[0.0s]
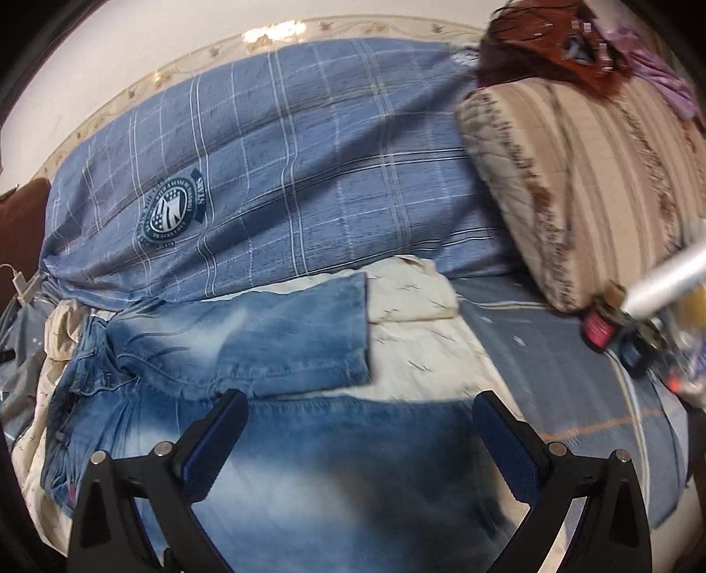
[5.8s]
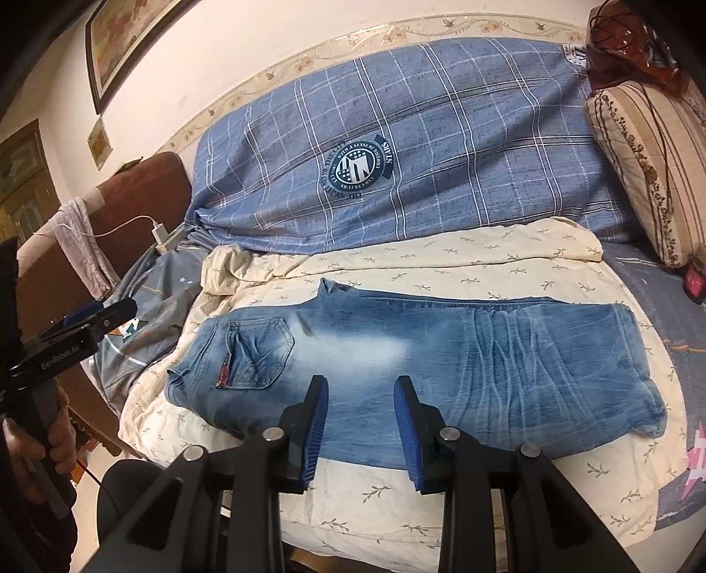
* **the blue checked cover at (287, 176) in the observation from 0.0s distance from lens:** 0.357 meters.
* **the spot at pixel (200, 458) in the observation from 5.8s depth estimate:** 0.062 meters.
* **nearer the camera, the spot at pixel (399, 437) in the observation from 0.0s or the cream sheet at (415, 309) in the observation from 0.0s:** The spot at pixel (399, 437) in the observation from 0.0s.
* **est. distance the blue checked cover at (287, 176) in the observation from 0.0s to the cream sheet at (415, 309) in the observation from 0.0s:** 0.264 meters.
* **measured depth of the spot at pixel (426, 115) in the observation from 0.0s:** 0.343 meters.
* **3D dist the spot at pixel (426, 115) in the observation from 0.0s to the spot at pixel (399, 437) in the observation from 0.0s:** 0.446 meters.
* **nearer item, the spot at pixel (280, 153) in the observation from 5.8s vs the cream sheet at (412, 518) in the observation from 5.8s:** The cream sheet at (412, 518) in the observation from 5.8s.
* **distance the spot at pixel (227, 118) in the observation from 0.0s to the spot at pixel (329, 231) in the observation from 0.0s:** 0.279 meters.
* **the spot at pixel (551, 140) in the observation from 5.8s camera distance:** 0.343 meters.
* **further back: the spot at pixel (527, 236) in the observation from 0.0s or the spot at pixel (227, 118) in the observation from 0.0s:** The spot at pixel (227, 118) in the observation from 0.0s.
